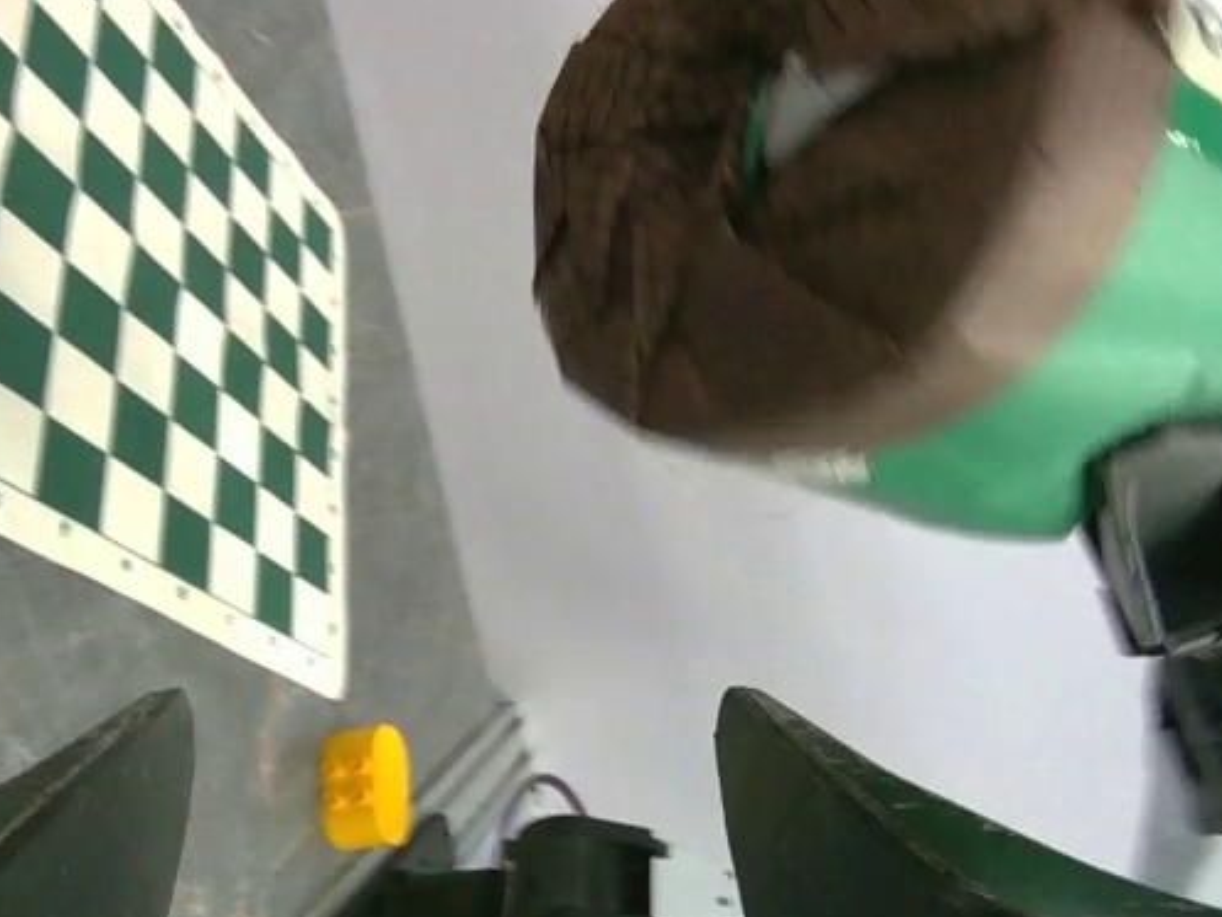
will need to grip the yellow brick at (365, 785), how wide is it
0.051 meters.
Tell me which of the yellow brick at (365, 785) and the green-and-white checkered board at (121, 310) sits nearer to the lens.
The green-and-white checkered board.
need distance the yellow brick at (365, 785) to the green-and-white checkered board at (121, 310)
0.259 meters.
